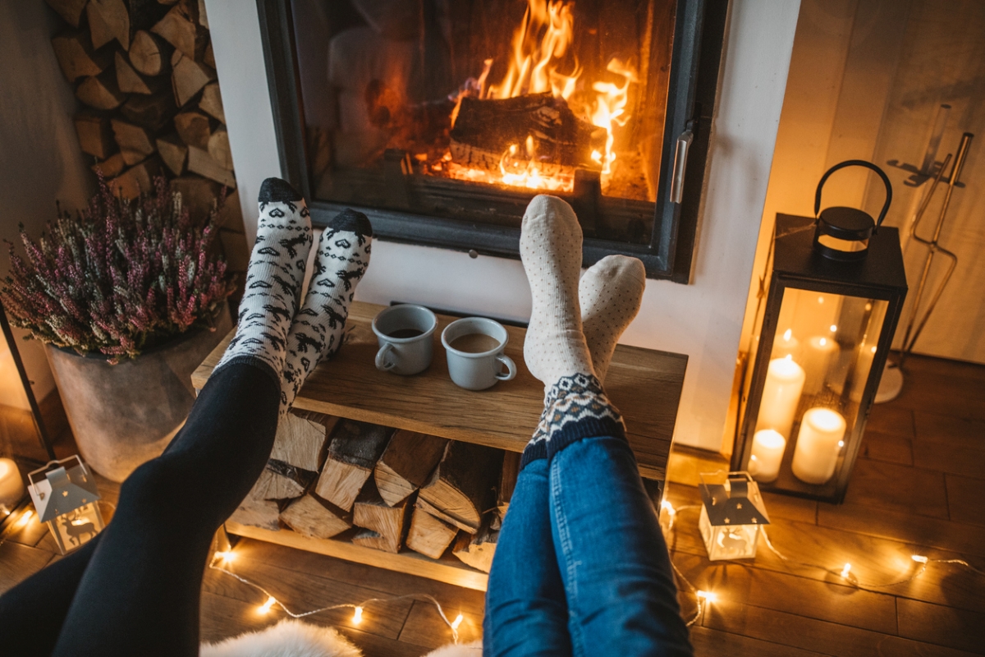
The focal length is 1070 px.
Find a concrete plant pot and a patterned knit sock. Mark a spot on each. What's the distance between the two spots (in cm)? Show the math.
Concrete plant pot: pixel (132, 398), depth ≈ 188.1 cm
Patterned knit sock: pixel (560, 333), depth ≈ 156.3 cm
Offset across the image ≈ 74.0 cm
Depth offset = 188.1 - 156.3 = 31.8 cm
Total distance = √(offset across the image² + depth offset²) = √(74.0² + 31.8²) = 80.5 cm
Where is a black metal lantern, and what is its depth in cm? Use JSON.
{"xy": [817, 360], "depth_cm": 182.5}
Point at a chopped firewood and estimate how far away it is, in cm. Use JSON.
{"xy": [522, 131], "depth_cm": 186.1}
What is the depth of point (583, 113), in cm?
181.0
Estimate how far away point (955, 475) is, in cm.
200.7
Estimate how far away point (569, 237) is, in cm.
171.7
